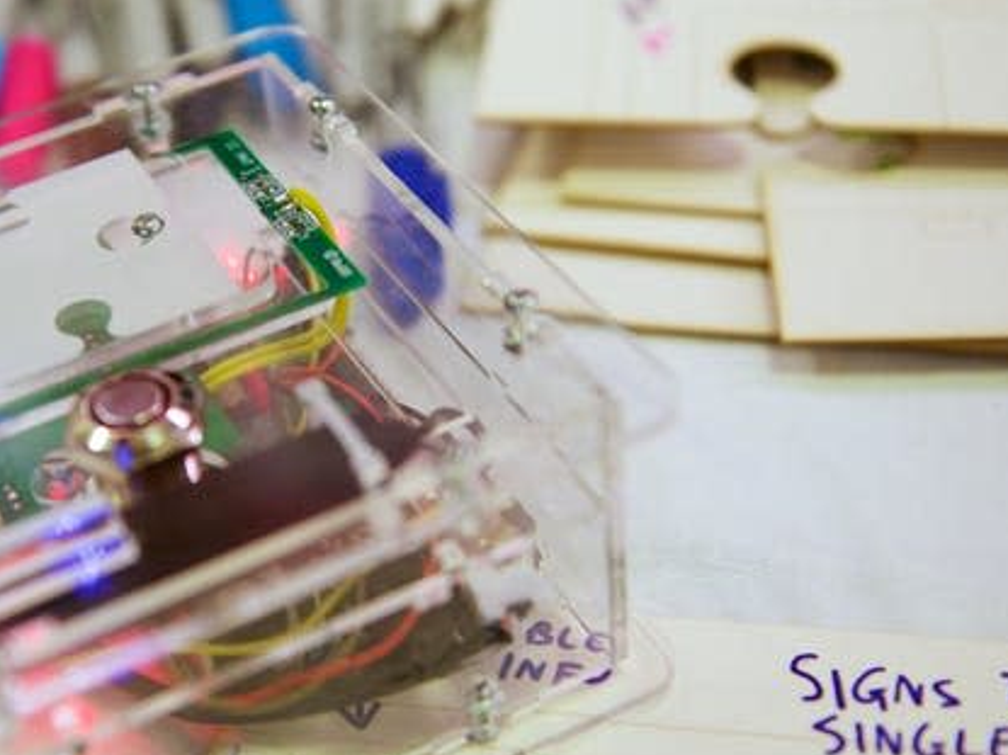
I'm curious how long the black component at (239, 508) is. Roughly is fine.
Around 8 centimeters
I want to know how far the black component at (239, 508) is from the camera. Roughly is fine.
Around 49 centimeters
